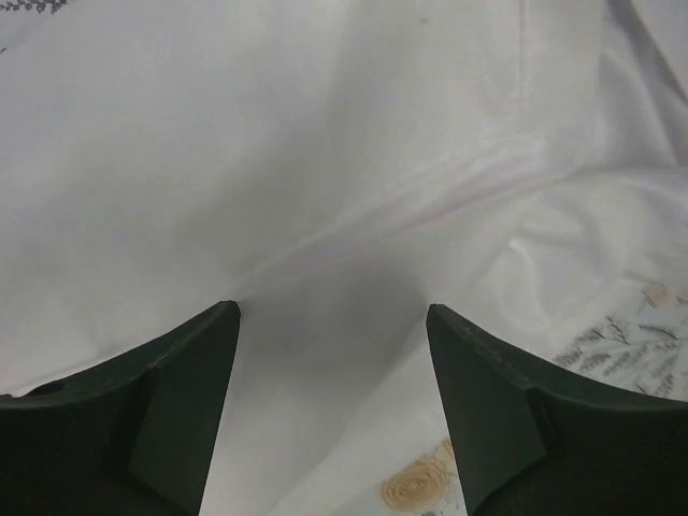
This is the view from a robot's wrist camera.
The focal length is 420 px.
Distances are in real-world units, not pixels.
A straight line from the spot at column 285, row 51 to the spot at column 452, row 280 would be 12 centimeters long.
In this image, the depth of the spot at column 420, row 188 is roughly 17 centimeters.
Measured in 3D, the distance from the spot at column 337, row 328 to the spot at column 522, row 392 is 12 centimeters.
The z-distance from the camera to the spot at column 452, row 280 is 19 centimeters.
